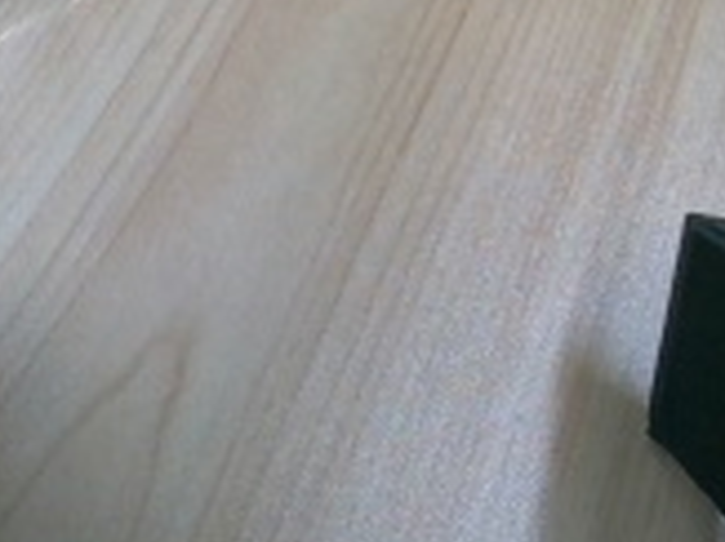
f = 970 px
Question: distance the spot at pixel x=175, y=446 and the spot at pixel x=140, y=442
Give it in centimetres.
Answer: 0.4

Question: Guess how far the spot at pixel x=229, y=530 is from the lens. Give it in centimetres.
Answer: 9.6

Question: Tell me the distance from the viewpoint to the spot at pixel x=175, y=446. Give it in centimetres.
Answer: 9.9

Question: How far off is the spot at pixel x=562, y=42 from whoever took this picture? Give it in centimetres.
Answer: 13.0

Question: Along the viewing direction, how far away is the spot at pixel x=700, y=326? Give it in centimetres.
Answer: 9.3

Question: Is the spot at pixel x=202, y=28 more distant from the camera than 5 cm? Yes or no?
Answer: yes

